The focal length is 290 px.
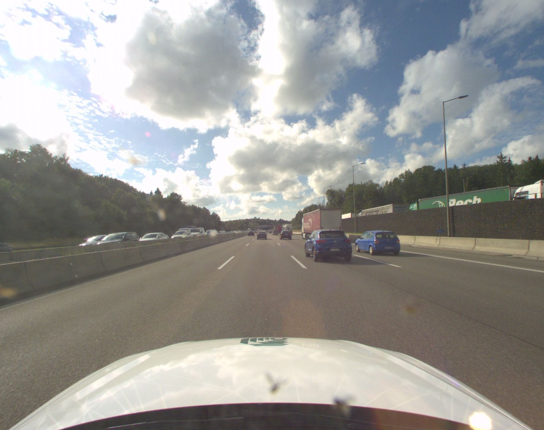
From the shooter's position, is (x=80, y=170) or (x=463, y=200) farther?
(x=80, y=170)

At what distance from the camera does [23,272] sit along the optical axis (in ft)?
23.4

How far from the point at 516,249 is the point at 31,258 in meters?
21.2

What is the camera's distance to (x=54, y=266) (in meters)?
8.23

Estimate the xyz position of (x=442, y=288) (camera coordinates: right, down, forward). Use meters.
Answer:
(4.17, 1.81, 7.20)

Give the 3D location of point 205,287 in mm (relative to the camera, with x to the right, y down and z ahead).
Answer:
(-1840, 1958, 7646)

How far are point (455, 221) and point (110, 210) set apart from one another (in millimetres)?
64300

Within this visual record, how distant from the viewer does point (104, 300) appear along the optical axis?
6322 millimetres

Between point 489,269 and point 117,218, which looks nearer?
point 489,269

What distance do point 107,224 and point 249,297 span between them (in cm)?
6658

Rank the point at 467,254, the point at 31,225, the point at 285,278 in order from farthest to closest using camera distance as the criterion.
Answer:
the point at 31,225 → the point at 467,254 → the point at 285,278

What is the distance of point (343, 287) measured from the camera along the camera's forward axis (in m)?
7.38

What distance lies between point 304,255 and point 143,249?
9.08 meters

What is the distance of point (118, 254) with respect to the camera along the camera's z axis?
12.0m

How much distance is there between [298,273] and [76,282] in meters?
7.12

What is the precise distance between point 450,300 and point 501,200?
1986 cm

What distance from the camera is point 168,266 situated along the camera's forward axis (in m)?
12.6

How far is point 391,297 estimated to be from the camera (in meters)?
6.34

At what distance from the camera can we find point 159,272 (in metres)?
10.6

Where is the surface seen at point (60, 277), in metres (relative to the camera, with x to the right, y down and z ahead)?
(-6.40, 1.88, 8.30)

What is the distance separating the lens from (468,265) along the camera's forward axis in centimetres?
1151

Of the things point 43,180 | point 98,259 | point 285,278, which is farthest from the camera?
point 43,180
